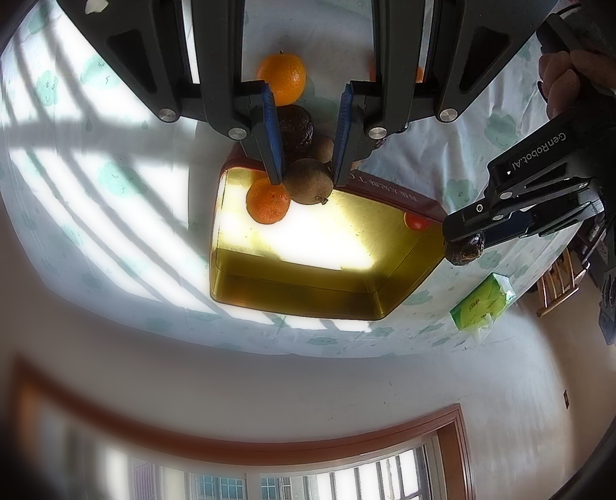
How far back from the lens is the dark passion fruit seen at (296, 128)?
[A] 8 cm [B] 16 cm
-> B
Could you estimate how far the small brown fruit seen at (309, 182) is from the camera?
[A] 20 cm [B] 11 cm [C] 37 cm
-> B
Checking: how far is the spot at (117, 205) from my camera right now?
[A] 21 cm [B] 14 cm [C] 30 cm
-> A
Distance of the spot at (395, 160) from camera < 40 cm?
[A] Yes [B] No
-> A
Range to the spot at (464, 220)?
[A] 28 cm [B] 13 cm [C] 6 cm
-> B
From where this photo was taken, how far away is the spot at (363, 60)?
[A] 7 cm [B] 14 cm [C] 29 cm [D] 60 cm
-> B
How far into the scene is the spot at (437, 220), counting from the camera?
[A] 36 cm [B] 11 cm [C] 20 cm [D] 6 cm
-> C
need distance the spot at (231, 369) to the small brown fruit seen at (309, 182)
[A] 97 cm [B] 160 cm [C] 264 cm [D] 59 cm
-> D
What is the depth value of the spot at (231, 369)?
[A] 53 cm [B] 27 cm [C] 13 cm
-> A
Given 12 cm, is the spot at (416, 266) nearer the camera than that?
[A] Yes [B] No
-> B
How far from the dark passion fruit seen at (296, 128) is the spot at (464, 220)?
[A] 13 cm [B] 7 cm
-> A
